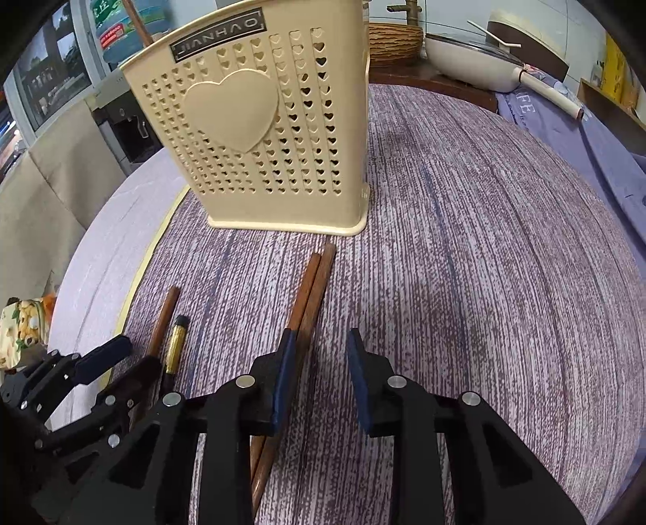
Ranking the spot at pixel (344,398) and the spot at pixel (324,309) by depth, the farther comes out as the spot at pixel (324,309).
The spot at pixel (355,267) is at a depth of 159 mm.
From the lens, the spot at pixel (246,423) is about 64 mm away.
